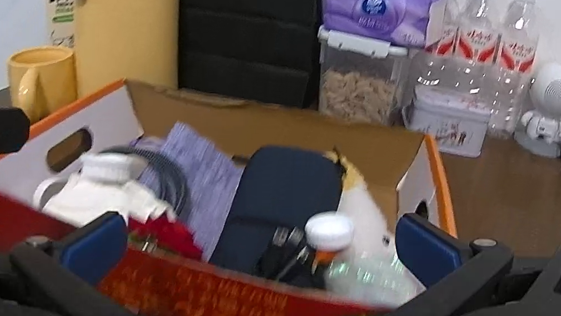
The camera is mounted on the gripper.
1. If the orange-edged cardboard box at (x=441, y=178) were shoved to the left across the picture, would it head toward the middle or the edge?
The middle.
2. Suppose the orange-edged cardboard box at (x=441, y=178) gets bumped rightward in the photo. Does that move it toward the centre?
No.
